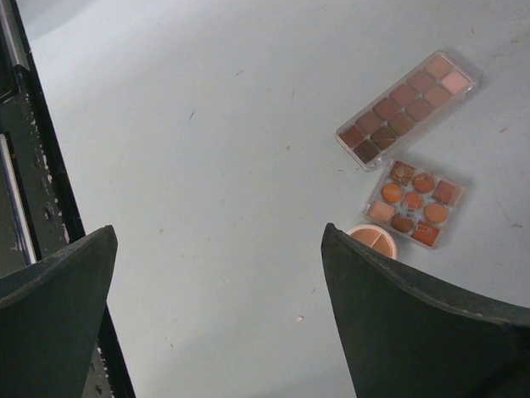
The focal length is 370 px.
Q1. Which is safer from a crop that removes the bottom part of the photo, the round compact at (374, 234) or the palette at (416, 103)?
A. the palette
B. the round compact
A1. A

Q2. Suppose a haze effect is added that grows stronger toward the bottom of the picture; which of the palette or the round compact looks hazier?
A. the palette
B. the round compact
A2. B

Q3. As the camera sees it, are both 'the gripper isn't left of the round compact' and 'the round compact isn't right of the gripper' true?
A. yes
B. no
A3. B

